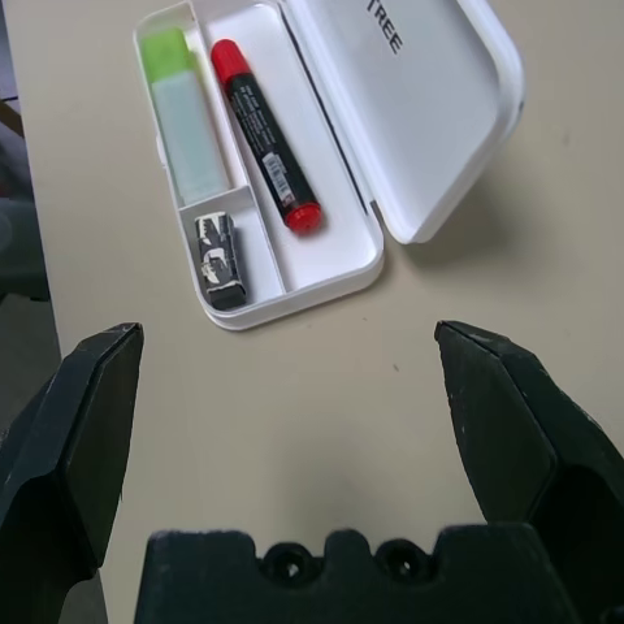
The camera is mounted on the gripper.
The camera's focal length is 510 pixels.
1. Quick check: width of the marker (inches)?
0.6in
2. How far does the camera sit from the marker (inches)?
10.0in
